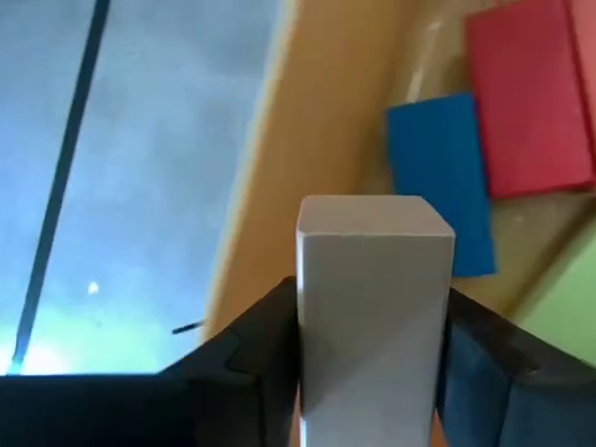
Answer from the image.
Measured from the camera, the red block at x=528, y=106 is 11 centimeters away.
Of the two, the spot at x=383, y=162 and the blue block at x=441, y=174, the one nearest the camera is the blue block at x=441, y=174.
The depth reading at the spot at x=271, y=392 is 7 centimeters.
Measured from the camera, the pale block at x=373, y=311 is 8 centimeters away.
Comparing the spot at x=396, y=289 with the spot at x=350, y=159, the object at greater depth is the spot at x=350, y=159.
